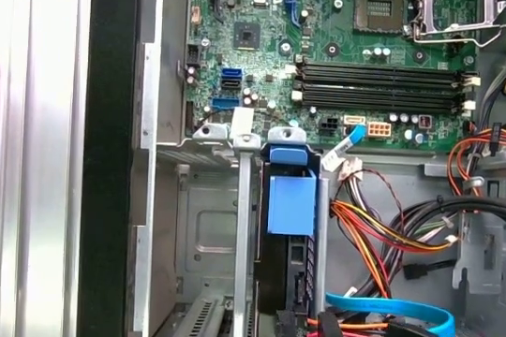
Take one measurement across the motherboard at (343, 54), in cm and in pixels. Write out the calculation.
Physical size ≈ 24.1 cm
Edge pixels: (187, 54), (475, 54)
Size in pixels = 475 − 187 = 288 px
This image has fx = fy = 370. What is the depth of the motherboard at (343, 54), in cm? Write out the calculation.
Distance = focal length × physical size / size in pixels = 370 × 24.1 / 288 = 31.0 cm
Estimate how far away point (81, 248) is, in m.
0.146
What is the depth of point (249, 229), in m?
0.169
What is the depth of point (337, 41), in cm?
30.8
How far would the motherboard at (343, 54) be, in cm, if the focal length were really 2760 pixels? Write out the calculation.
Distance = focal length × physical size / size in pixels = 2760 × 24.1 / 288 = 231.0 cm
